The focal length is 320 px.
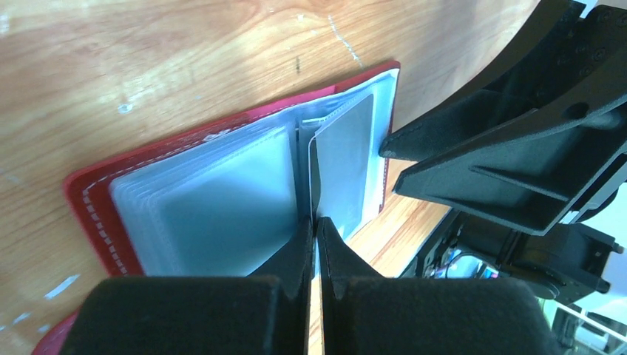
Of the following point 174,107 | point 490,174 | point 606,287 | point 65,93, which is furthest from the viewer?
point 606,287

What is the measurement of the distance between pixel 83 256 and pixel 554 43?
0.22 meters

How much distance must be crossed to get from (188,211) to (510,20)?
0.34 m

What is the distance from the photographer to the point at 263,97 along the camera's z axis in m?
0.12

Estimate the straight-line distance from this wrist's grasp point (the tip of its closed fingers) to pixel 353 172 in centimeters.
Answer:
3.5

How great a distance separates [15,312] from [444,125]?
0.627 feet

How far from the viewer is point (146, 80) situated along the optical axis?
87 mm

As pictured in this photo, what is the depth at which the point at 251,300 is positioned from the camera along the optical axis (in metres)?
0.03

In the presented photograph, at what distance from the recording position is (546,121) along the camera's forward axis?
13.7cm

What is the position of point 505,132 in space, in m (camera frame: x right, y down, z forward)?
(0.085, -0.022, 0.145)

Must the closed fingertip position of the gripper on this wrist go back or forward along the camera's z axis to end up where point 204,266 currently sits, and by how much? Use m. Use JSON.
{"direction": "back", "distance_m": 0.037}

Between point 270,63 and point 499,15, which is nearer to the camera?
point 270,63

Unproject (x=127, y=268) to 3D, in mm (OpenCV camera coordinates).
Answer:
(-60, 28, 99)

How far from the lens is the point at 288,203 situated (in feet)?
0.45

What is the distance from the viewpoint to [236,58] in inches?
4.11

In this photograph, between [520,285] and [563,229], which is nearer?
[520,285]

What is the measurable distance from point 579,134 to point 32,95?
199 millimetres

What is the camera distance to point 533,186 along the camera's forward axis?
154mm

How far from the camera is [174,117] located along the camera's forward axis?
0.316ft

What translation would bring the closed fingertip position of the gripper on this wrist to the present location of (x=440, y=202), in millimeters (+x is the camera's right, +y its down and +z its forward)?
(63, -7, 15)

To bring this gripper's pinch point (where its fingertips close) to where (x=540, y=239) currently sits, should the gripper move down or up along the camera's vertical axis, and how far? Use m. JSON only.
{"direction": "down", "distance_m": 0.043}

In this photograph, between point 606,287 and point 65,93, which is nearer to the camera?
point 65,93

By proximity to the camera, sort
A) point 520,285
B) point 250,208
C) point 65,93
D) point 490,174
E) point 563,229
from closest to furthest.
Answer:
point 520,285, point 65,93, point 250,208, point 490,174, point 563,229

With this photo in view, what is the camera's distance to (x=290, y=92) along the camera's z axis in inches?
5.01

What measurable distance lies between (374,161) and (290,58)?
0.282ft

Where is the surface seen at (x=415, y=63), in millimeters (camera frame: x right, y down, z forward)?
(59, -71, 194)
